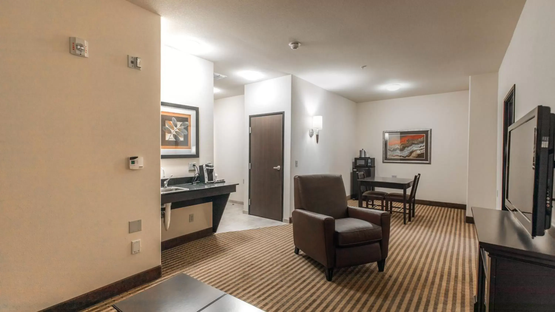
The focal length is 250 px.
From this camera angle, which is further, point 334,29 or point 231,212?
point 231,212

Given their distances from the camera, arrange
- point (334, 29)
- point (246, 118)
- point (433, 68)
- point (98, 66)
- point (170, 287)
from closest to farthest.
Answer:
point (170, 287) → point (98, 66) → point (334, 29) → point (433, 68) → point (246, 118)

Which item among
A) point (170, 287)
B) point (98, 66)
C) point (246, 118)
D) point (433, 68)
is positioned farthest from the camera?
point (246, 118)

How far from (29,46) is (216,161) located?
15.9 feet

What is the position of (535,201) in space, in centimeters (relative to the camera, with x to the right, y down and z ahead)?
(121, 21, 116)

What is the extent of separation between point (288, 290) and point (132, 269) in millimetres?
1449

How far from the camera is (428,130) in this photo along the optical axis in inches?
235

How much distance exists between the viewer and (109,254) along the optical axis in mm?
2141

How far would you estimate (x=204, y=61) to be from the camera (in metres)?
3.69

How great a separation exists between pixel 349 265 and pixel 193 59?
3.27 m

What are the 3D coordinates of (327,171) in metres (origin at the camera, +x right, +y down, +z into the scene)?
(1.13, 0.35, 5.58)

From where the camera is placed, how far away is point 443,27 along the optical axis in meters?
2.70

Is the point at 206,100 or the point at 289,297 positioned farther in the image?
the point at 206,100

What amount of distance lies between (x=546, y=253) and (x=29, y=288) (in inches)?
118

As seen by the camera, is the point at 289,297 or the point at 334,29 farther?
the point at 334,29

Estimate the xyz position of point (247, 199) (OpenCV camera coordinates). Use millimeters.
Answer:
(-606, 890, 5098)

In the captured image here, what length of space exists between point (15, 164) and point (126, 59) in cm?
116

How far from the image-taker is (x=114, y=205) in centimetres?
218

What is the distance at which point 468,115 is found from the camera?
213 inches

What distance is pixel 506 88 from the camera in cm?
327

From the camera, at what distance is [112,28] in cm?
217

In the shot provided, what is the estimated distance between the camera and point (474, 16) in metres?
2.48

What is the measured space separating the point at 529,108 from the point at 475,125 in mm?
2655
